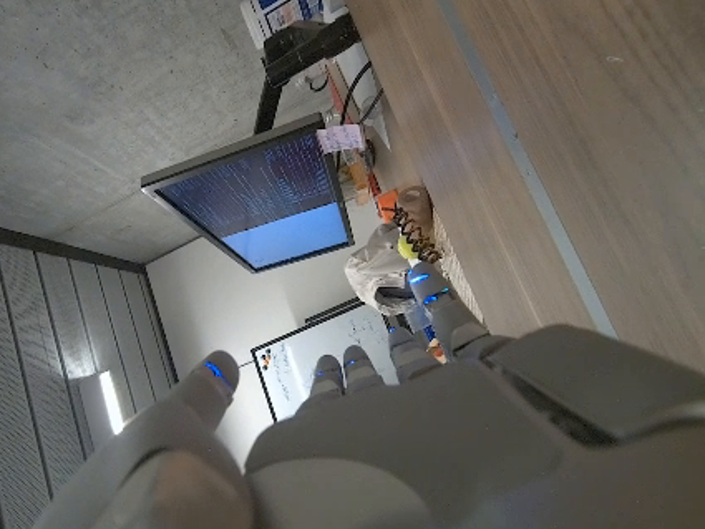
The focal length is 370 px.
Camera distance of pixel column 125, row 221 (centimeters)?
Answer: around 183.4 cm
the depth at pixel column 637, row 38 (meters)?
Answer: around 0.174 m
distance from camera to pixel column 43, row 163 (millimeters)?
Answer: around 1260 mm
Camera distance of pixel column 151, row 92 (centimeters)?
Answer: around 124.9 cm
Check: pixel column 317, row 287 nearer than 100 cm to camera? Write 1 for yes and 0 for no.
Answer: 0
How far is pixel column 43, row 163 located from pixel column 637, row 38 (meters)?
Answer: around 1.704 m
